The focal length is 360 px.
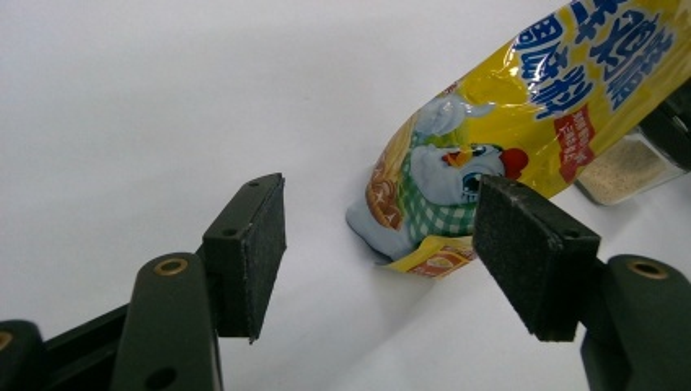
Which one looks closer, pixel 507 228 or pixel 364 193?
pixel 507 228

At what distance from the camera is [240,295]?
7.4cm

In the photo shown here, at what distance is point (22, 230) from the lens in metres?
0.149

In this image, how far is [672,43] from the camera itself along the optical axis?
11.2 centimetres

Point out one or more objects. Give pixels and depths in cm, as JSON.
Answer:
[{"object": "pouch", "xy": [504, 139], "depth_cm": 14.0}]

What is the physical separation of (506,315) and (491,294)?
0.015 metres

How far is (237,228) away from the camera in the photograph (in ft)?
0.247

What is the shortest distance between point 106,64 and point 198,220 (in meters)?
0.108

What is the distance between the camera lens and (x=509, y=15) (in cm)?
42.0

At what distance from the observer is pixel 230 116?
21.2cm

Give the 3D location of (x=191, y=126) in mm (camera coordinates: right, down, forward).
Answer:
(-87, -39, 200)

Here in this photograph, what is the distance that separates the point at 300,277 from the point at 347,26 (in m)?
0.216

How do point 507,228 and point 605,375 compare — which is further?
point 507,228

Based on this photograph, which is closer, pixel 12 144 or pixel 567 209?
pixel 12 144

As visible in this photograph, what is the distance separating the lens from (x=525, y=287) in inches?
3.18

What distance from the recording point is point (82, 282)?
0.487ft

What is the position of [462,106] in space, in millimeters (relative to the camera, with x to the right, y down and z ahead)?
(53, -40, 160)

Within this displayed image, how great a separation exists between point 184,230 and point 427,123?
0.129 meters
